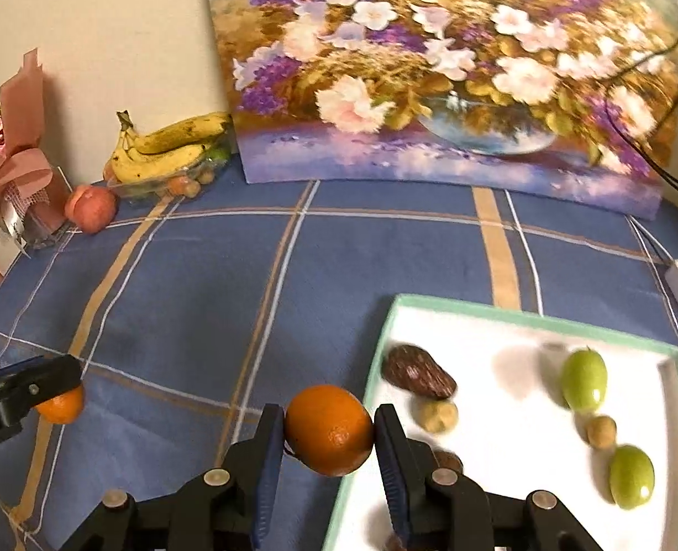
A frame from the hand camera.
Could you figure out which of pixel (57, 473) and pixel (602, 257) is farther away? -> Pixel (602, 257).
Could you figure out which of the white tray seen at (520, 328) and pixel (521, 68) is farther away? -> Pixel (521, 68).
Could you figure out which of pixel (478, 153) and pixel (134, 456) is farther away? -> Pixel (478, 153).
